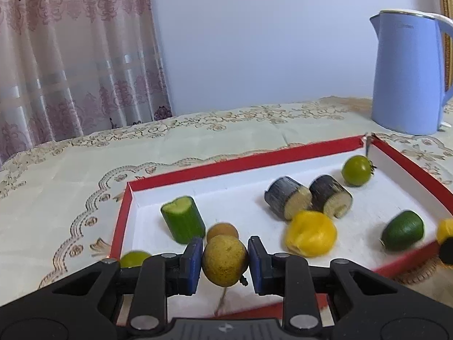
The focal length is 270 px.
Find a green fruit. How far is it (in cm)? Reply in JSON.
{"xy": [405, 230], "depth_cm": 18.6}
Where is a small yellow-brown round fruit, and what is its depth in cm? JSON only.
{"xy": [224, 261], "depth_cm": 12.8}
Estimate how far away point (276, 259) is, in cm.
10.4
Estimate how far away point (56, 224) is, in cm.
29.6
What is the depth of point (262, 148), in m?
0.415
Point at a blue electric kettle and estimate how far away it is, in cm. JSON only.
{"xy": [409, 95], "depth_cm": 39.0}
